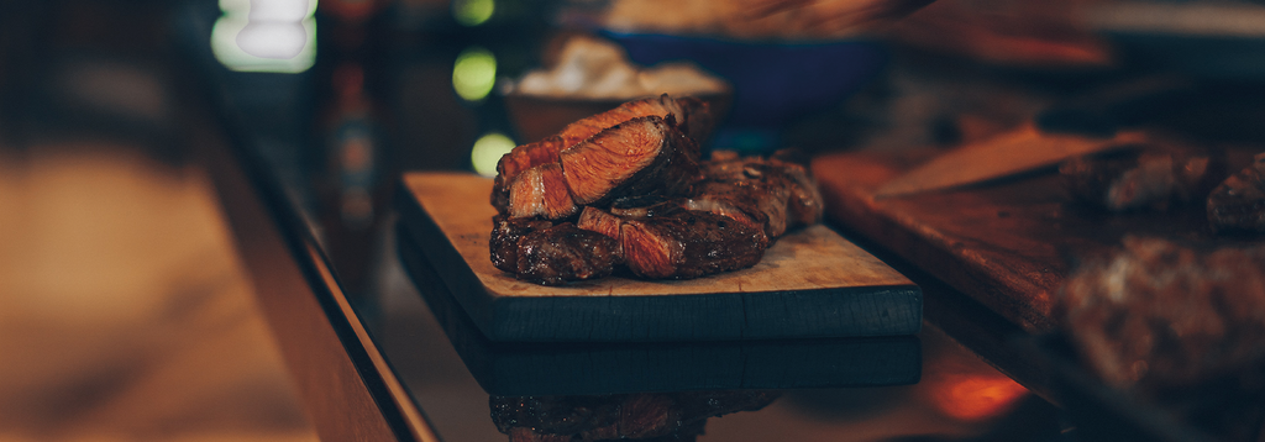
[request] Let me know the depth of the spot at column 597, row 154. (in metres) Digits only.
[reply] 0.496
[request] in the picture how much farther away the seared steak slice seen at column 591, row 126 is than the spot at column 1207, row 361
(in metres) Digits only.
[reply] 0.221
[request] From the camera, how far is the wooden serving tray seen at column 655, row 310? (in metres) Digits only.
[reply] 0.471
